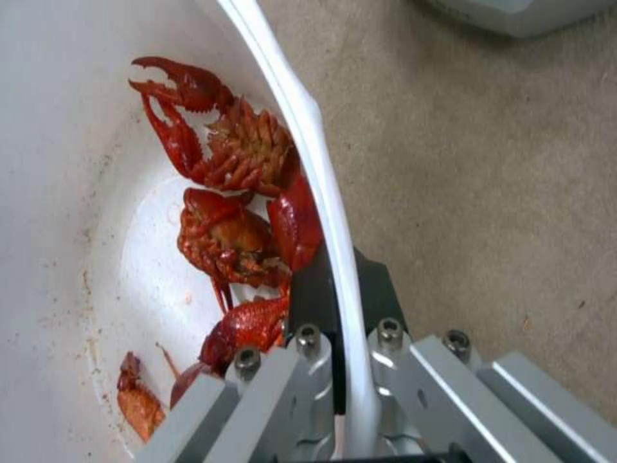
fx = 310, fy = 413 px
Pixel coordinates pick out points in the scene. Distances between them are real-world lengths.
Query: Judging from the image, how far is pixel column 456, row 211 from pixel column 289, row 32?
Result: Approximately 54.6 cm
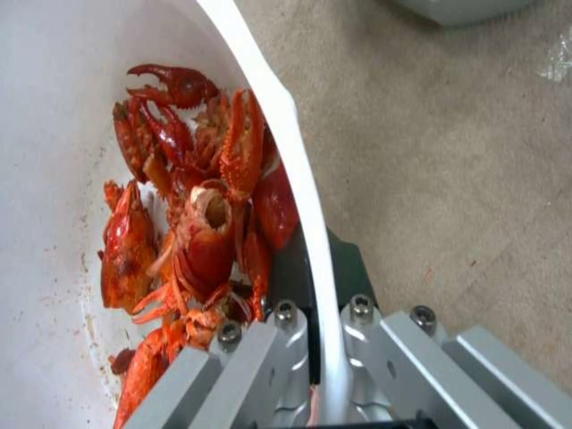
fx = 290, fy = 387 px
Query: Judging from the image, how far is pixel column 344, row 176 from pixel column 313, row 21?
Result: Approximately 31.2 cm
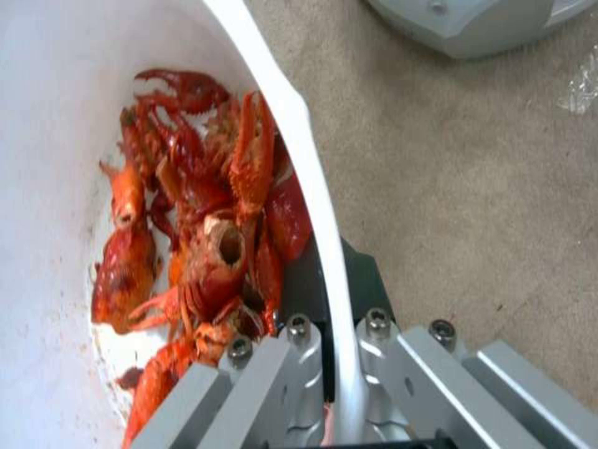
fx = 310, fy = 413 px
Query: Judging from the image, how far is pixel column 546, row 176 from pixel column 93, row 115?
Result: Approximately 68.3 cm
